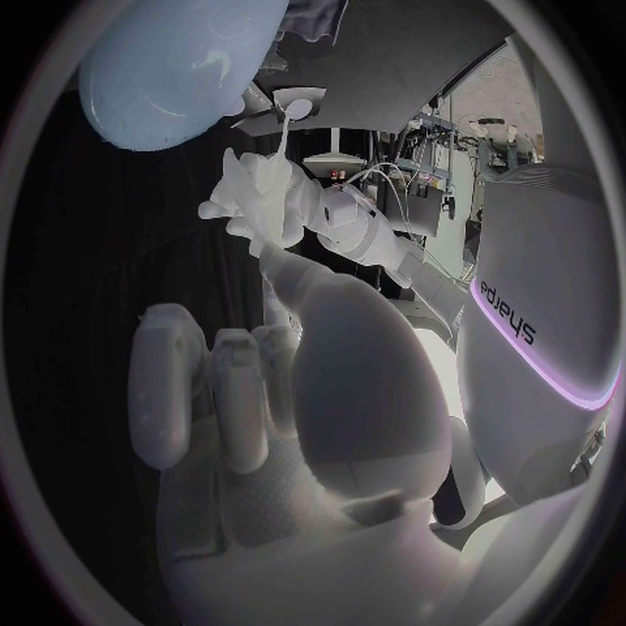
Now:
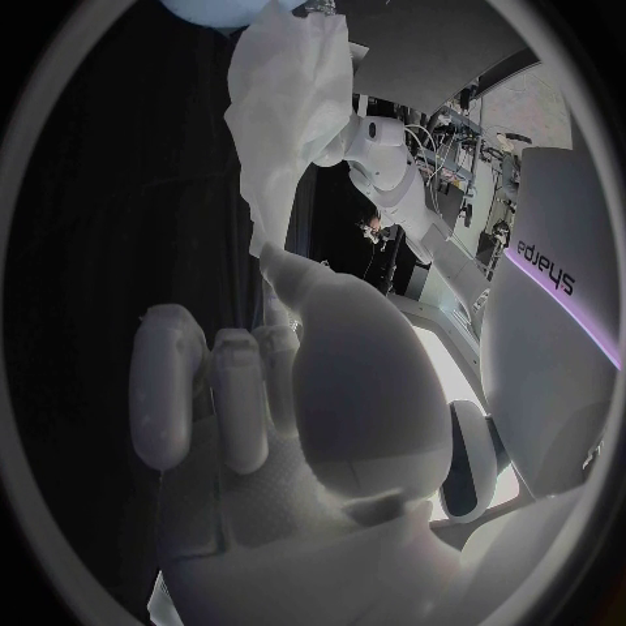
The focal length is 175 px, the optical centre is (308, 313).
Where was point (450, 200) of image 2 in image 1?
[430, 202]
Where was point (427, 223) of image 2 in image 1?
[400, 255]
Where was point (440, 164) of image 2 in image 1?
[416, 170]
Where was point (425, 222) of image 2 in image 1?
[399, 254]
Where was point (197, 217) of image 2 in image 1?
[187, 273]
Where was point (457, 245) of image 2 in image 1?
[433, 265]
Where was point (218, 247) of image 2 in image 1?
[211, 295]
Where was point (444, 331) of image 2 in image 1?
[442, 327]
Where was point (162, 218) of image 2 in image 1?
[155, 283]
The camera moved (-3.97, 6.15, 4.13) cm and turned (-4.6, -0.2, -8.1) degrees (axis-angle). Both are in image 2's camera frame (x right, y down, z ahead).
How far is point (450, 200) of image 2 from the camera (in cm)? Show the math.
Same point in image 1: (430, 202)
Lens distortion: too large to triangulate
Depth by eye ≈ 105.6 cm
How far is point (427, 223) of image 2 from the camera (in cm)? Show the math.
Same point in image 1: (400, 255)
Lens distortion: too large to triangulate
Depth by eye ≈ 36.2 cm
